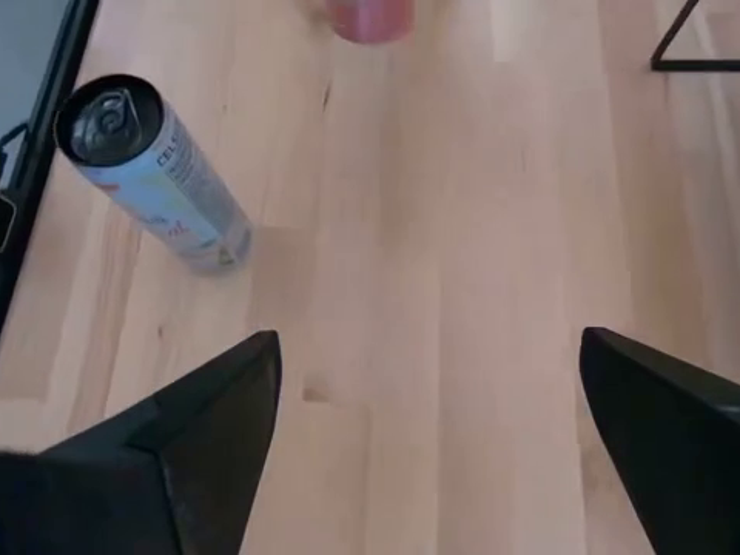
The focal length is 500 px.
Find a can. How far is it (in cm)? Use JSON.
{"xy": [128, 147], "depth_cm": 23.9}
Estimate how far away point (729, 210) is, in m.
0.379
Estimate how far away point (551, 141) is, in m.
0.407
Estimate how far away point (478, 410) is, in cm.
34.0
